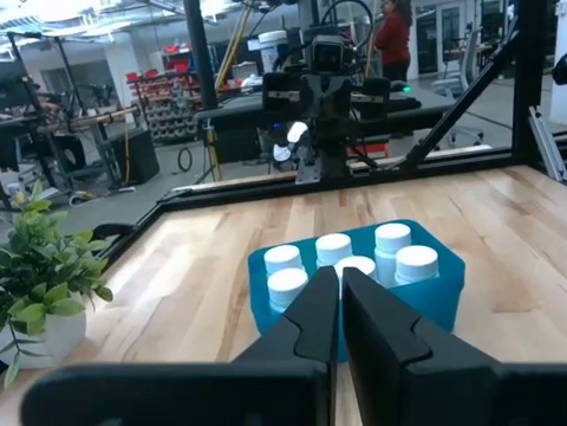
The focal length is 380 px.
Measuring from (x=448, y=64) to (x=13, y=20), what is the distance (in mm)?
4499

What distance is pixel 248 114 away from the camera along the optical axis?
112.0 cm

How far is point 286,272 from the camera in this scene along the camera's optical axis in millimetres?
343

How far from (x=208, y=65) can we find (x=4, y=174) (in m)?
3.61

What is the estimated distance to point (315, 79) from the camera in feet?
1.81

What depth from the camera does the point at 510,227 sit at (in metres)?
0.49

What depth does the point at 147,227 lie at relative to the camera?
730 mm

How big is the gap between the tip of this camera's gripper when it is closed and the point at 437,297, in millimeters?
235

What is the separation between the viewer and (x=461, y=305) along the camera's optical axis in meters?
0.37

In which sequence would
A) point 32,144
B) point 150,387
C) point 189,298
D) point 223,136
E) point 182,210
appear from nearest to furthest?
1. point 150,387
2. point 189,298
3. point 182,210
4. point 223,136
5. point 32,144

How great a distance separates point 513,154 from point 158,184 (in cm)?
374.0

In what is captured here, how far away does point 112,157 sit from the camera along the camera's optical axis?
3.93m

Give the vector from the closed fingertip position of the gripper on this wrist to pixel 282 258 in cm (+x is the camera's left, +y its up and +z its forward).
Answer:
(1.6, -2.4, 26.7)

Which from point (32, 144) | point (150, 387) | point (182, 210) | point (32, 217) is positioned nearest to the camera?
point (150, 387)

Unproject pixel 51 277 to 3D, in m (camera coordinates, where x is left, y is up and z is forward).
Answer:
(0.224, -0.062, 0.379)

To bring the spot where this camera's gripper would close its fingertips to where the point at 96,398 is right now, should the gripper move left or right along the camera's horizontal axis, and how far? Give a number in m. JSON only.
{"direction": "left", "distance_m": 0.033}

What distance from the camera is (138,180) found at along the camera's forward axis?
413.9 centimetres

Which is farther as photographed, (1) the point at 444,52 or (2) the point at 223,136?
(1) the point at 444,52

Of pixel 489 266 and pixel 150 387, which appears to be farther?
pixel 489 266

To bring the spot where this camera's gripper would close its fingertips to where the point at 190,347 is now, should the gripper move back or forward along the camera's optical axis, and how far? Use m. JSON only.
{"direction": "forward", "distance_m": 0.280}

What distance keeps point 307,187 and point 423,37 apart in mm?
3959

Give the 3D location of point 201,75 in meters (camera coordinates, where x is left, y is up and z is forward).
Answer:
(0.249, 0.419, 1.180)

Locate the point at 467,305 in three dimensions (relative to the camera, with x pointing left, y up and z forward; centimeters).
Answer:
(-18.1, -9.1, 36.5)

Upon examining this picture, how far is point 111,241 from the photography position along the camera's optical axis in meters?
0.65

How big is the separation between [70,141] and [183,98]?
54.70 inches

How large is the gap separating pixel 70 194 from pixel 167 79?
175.0 cm

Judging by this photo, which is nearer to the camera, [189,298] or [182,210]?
[189,298]
